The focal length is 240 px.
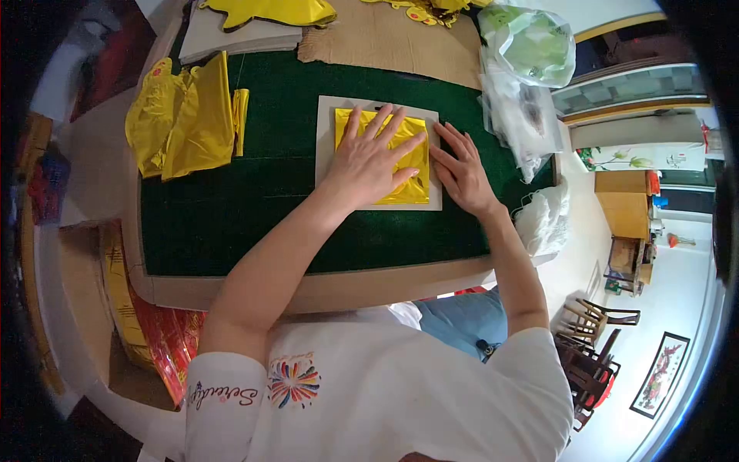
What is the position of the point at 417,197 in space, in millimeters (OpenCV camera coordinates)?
(66, -44, 338)

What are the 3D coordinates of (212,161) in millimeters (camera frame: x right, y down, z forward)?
(-199, -83, 236)

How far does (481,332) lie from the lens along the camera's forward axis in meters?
0.578

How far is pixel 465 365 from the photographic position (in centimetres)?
23.4

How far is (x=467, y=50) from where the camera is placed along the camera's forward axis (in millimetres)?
348

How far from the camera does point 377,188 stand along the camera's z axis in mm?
296

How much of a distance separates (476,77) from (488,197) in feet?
0.827

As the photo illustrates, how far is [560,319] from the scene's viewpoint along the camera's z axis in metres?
2.358

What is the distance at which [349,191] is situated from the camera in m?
0.271

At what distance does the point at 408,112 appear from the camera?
0.343 m

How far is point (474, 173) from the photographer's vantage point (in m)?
0.326

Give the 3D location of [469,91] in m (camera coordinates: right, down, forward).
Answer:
(0.183, -0.256, 0.361)

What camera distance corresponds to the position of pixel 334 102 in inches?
11.65
